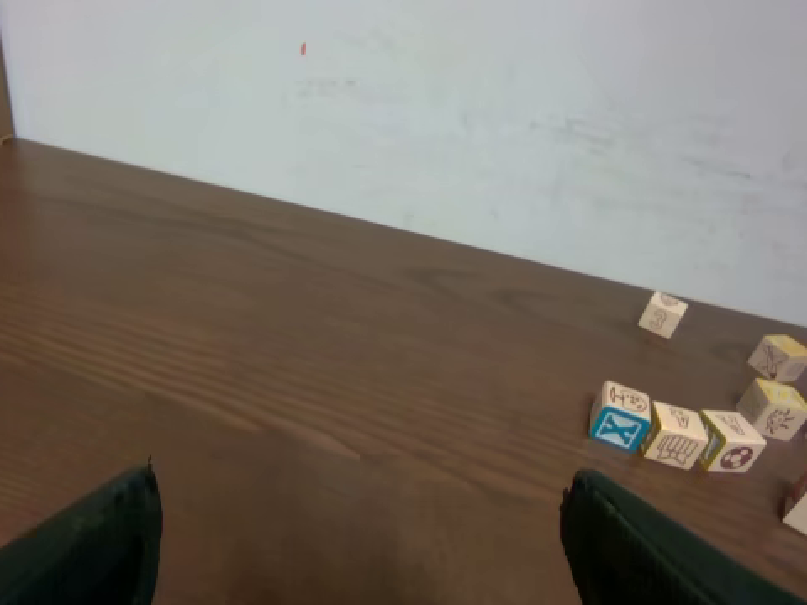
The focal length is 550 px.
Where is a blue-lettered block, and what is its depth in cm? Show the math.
Pixel: (619, 410)
Endpoints: (610, 444), (631, 389)
Size in the image = √((631 - 610)² + (444 - 389)²) = 59 px
Real size ≈ 4.0 cm
Depth = focal length × real size / size in the image = 550 × 4.0 / 59 = 37.3 cm
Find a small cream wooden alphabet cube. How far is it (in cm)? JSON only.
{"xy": [780, 358], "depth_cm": 46.6}
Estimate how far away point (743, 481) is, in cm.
36.2
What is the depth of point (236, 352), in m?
0.39
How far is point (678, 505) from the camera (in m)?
0.33
